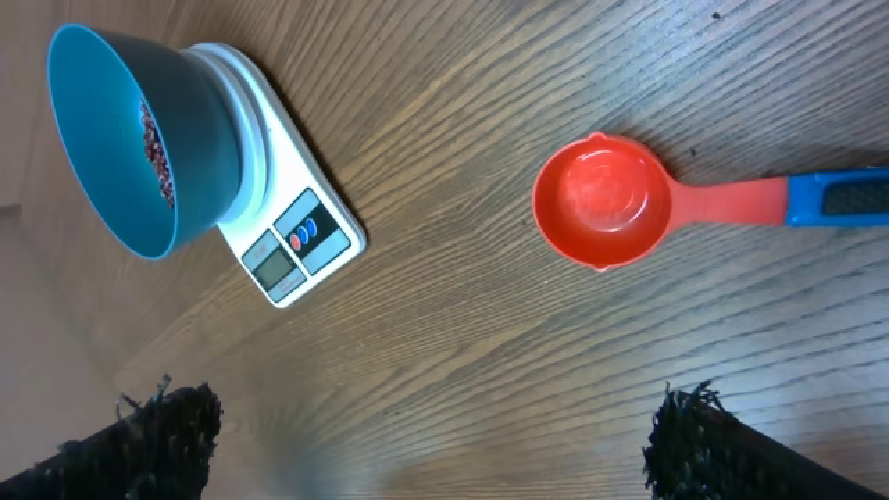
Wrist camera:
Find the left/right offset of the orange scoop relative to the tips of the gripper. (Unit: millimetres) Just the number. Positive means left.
-88
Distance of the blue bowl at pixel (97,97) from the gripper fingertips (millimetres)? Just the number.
418
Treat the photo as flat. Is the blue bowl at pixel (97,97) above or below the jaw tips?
above
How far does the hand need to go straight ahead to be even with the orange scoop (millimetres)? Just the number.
149
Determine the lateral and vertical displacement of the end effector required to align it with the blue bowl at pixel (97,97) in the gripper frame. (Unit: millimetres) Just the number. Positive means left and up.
(281, 31)
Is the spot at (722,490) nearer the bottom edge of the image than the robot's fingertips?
yes
